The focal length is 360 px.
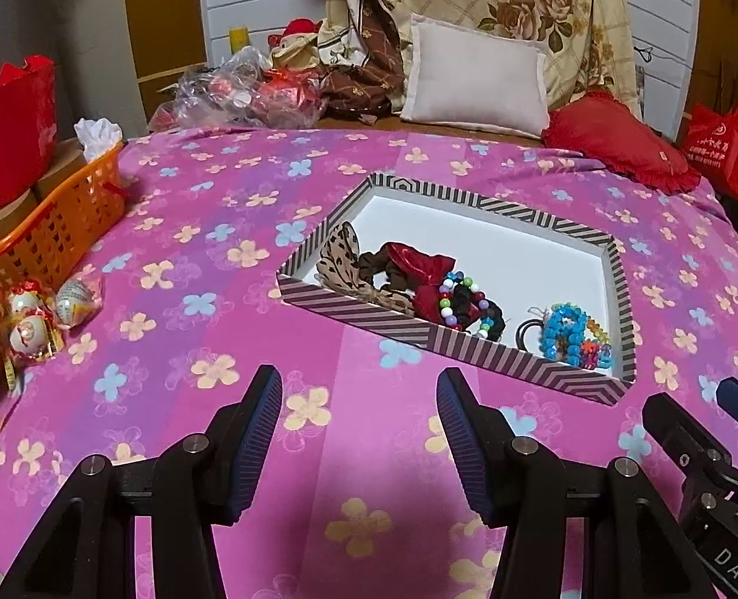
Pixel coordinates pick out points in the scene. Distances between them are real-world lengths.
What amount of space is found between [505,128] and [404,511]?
897 millimetres

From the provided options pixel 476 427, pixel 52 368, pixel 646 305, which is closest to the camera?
pixel 476 427

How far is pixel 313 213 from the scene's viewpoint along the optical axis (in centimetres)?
46.0

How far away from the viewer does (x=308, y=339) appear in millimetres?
313

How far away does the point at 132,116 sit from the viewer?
111.8 centimetres

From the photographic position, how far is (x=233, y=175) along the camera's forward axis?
1.805 feet

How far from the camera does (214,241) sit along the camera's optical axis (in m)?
0.419

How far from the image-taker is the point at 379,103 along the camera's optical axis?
83.6 centimetres

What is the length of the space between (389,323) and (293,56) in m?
0.936

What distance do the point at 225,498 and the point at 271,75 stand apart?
102.4 cm

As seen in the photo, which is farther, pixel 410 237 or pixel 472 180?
pixel 472 180

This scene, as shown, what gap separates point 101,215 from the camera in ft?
1.396

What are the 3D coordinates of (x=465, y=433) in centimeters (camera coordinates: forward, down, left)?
(9.0, 3.6, -2.6)

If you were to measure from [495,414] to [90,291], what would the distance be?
0.431 metres

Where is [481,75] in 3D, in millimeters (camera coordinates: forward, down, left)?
(800, -592, -305)

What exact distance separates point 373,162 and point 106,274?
442 millimetres

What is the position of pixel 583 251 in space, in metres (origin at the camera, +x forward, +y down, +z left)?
(0.401, -0.059, -0.273)

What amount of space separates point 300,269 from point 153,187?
388 mm

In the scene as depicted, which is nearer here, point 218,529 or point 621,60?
point 218,529

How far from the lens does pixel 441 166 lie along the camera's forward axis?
557 millimetres

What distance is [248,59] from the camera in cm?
81.3

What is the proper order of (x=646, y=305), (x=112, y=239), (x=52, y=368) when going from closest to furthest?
(x=52, y=368) → (x=646, y=305) → (x=112, y=239)

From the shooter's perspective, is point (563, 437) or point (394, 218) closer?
point (563, 437)
